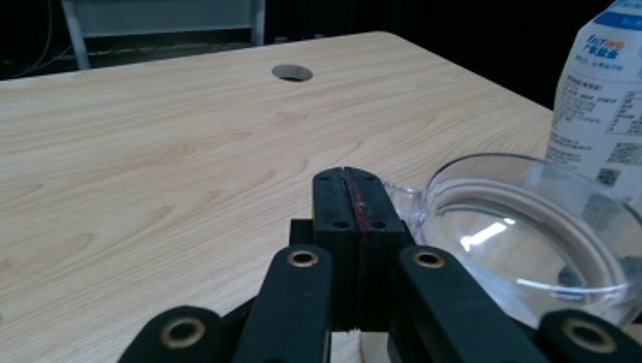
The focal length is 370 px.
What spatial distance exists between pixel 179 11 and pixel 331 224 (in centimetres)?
166.8

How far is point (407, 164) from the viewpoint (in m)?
0.338

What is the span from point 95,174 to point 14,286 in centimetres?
9.6

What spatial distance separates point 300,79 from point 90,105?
0.220 metres

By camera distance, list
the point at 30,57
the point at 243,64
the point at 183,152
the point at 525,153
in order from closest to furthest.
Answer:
the point at 183,152, the point at 525,153, the point at 243,64, the point at 30,57

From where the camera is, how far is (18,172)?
0.841 feet

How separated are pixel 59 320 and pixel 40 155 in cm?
15.0

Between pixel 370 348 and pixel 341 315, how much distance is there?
0.390 feet

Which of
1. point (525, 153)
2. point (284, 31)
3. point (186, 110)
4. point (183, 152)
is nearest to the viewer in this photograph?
point (183, 152)

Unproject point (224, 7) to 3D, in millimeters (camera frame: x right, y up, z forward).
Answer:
(-413, 744, 1572)

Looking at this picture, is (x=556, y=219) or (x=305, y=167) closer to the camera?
(x=556, y=219)

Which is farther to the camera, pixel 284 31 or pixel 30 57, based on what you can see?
pixel 284 31

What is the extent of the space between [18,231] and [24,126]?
0.122 m

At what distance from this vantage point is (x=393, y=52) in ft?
1.827

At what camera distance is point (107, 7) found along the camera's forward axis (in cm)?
133.9

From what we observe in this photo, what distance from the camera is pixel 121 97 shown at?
35.2cm

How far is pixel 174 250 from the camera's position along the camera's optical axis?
228mm

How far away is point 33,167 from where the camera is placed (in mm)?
263

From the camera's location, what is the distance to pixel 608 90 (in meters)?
0.228

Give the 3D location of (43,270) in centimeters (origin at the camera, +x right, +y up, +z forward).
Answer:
(-15.6, -5.0, 20.3)

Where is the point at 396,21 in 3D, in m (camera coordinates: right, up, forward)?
(0.258, 0.549, 1.284)

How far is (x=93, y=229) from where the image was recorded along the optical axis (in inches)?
9.04
